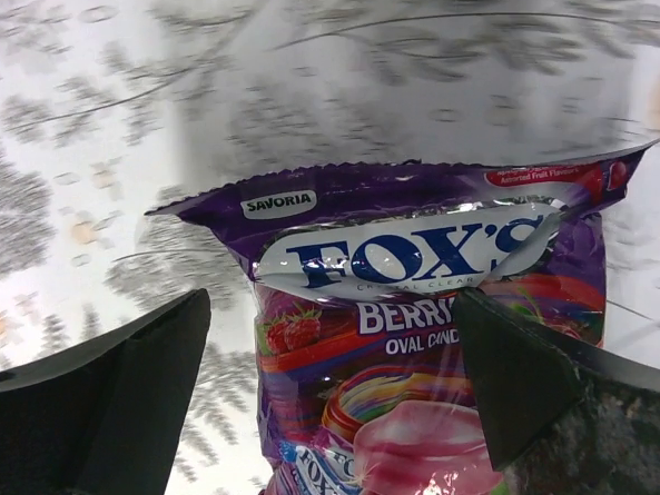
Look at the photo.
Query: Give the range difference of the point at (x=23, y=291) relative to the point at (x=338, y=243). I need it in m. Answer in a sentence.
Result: The depth of the point at (x=23, y=291) exceeds that of the point at (x=338, y=243) by 0.07m.
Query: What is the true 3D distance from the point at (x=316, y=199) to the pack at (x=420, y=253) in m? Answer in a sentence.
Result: The real-world distance between the point at (x=316, y=199) and the pack at (x=420, y=253) is approximately 0.03m.
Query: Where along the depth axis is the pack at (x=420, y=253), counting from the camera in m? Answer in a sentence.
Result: The distance from the camera to the pack at (x=420, y=253) is 0.13m.
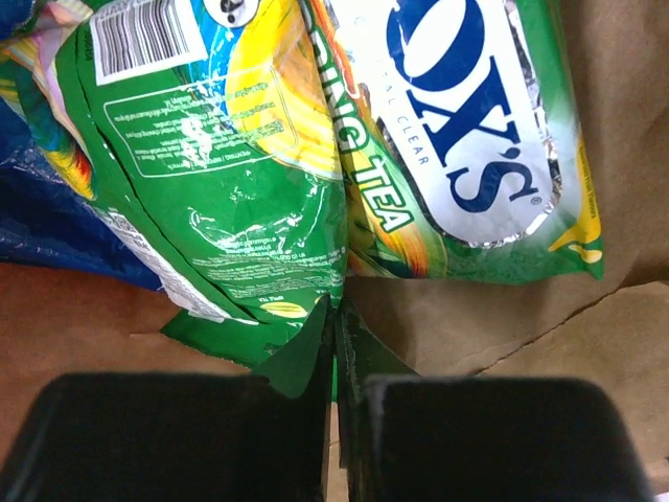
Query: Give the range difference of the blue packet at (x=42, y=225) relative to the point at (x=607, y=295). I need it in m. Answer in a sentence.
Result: The depth of the blue packet at (x=42, y=225) exceeds that of the point at (x=607, y=295) by 0.08m.
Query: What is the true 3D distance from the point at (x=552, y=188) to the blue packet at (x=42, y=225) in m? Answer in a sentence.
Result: The real-world distance between the point at (x=552, y=188) and the blue packet at (x=42, y=225) is approximately 0.21m.
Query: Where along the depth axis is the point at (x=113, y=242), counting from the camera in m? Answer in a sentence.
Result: The distance from the camera to the point at (x=113, y=242) is 0.20m.
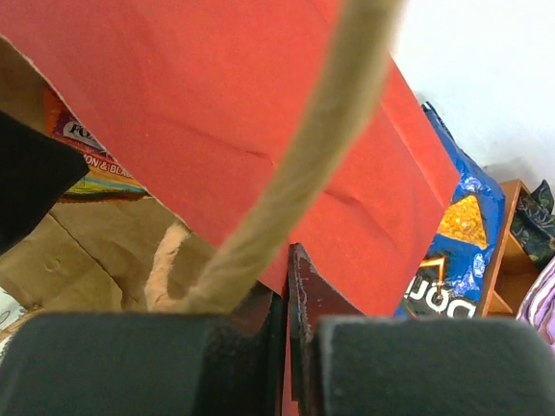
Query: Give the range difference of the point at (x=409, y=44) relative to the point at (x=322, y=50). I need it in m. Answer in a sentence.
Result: The depth of the point at (x=409, y=44) exceeds that of the point at (x=322, y=50) by 0.21m.
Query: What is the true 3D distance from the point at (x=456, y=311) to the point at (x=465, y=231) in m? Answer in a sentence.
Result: The real-world distance between the point at (x=456, y=311) and the point at (x=465, y=231) is approximately 0.09m.
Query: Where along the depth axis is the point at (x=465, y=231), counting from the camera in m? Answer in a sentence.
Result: The distance from the camera to the point at (x=465, y=231) is 0.41m.
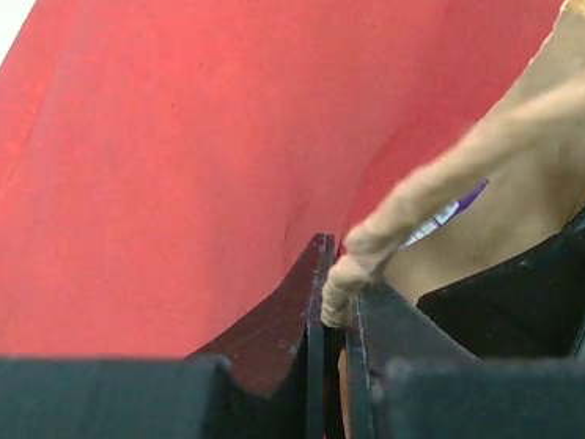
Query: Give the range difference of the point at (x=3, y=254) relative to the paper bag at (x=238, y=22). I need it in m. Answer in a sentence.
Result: The depth of the point at (x=3, y=254) exceeds that of the paper bag at (x=238, y=22) by 0.04m.
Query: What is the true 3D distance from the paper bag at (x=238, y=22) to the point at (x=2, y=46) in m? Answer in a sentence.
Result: The real-world distance between the paper bag at (x=238, y=22) and the point at (x=2, y=46) is approximately 0.31m.
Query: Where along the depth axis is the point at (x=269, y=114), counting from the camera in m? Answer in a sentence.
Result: The distance from the camera to the point at (x=269, y=114) is 0.20m.
